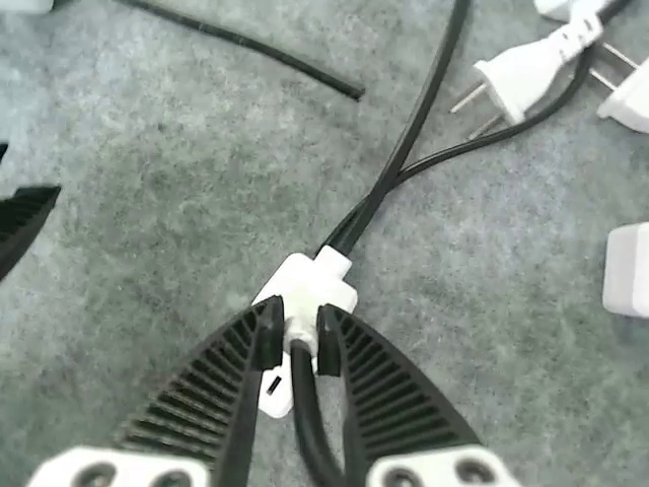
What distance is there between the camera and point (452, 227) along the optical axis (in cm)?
16.4

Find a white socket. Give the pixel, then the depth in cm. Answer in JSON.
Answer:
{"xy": [304, 289], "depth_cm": 15.1}

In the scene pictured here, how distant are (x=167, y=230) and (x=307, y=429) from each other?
0.096m

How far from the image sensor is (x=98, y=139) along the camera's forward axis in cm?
17.5

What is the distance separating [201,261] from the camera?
0.169 m

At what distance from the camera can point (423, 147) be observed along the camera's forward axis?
16.6 centimetres

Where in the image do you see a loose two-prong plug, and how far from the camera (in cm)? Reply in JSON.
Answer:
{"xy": [517, 76], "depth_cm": 15.6}

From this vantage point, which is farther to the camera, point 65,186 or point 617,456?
point 65,186

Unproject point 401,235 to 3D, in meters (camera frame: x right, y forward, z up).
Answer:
(0.024, 0.165, 0.003)

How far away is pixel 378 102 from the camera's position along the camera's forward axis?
0.554 ft

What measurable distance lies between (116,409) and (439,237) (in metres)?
0.133

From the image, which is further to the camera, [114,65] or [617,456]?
[114,65]

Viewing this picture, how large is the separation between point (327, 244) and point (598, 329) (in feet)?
0.323

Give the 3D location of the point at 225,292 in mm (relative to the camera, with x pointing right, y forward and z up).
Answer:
(-40, 168, -18)

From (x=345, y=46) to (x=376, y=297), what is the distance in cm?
9.4

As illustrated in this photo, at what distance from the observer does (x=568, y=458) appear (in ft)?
0.511

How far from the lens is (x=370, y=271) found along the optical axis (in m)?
0.165

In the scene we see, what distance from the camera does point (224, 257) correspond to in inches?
6.64
